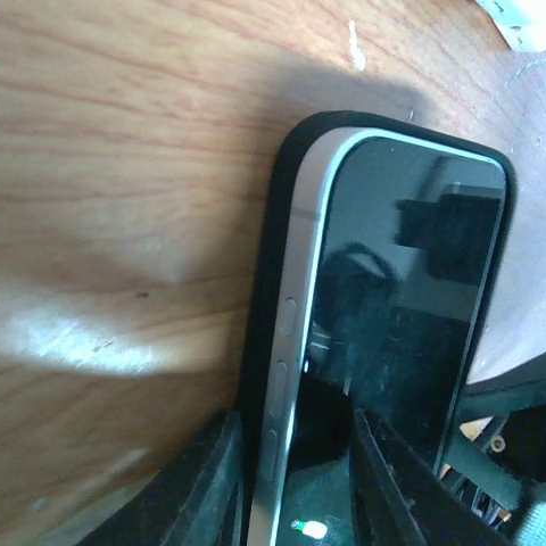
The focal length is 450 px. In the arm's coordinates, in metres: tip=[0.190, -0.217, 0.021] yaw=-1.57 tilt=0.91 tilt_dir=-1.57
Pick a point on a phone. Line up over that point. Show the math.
Phone: pixel (387, 216)
Spot straight below the gripper: (297, 437)
Error right in the image ≈ 0.021 m
Error up in the image ≈ 0.045 m
Image right, in the arm's axes = (cos(yaw), sin(yaw)) = (cos(-1.57), sin(-1.57)) = (0.001, -1.000)
Image up, in the arm's axes = (-sin(yaw), cos(yaw)) = (1.000, 0.001)
Move = error right × image right + error up × image up = 0.021 × (0.001, -1.000) + 0.045 × (1.000, 0.001) = (0.045, -0.021) m
Goal = tip + move = (0.190, -0.217) + (0.045, -0.021) = (0.235, -0.238) m
Distance to move = √(0.045² + (-0.021)²) = 0.050 m
Lined up to begin with (within 0.02 m)? 0.050 ≥ 0.02, so no
